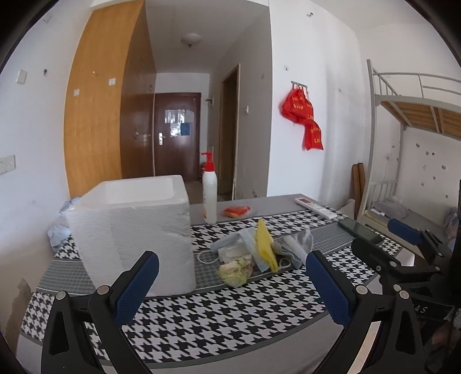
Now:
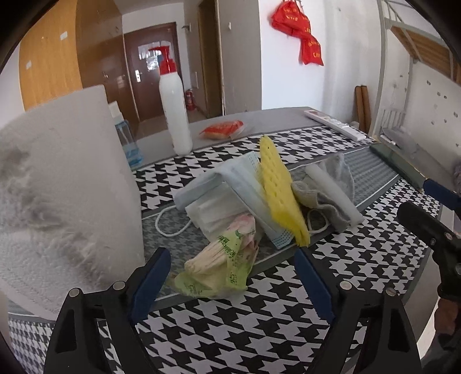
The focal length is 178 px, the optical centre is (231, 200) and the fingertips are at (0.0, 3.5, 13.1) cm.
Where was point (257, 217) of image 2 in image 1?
[253, 255]
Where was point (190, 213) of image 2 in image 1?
[220, 252]
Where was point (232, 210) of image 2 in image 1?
[242, 252]
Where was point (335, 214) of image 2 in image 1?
[292, 257]
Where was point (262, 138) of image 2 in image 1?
[260, 220]
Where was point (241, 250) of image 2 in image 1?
[244, 266]
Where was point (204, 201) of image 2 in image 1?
[229, 246]
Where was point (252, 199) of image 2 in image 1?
[252, 247]
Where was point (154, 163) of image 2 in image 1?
[192, 226]
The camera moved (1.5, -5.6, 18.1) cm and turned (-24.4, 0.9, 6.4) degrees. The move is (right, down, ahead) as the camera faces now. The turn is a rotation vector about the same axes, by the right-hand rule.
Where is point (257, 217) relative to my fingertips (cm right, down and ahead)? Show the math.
Same point in image 1: (253, 255)
Lens distortion: too large to triangulate
Depth by eye ≈ 13.9 cm
Right of the camera = (x − centre x) × depth ÷ focal length = (257 − 231) × 13.9 ÷ 178 = 2.0 cm
Down from the camera = (y − centre y) × depth ÷ focal length = (217 − 200) × 13.9 ÷ 178 = 1.3 cm
From the fingertips = (right, down, depth) − fingertips = (2.0, 1.3, 13.9) − (0.0, 3.5, 13.1) = (2.0, -2.2, 0.8) cm
Between the fingers? no
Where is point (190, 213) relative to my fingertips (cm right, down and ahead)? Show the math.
Same point in image 1: (220, 252)
Lens distortion: too large to triangulate
Depth by eye ≈ 16.7 cm
Right of the camera = (x − centre x) × depth ÷ focal length = (190 − 231) × 16.7 ÷ 178 = -3.8 cm
Down from the camera = (y − centre y) × depth ÷ focal length = (213 − 200) × 16.7 ÷ 178 = 1.2 cm
From the fingertips = (right, down, depth) − fingertips = (-3.8, 1.2, 16.7) − (0.0, 3.5, 13.1) = (-3.8, -2.3, 3.6) cm
Between the fingers? no
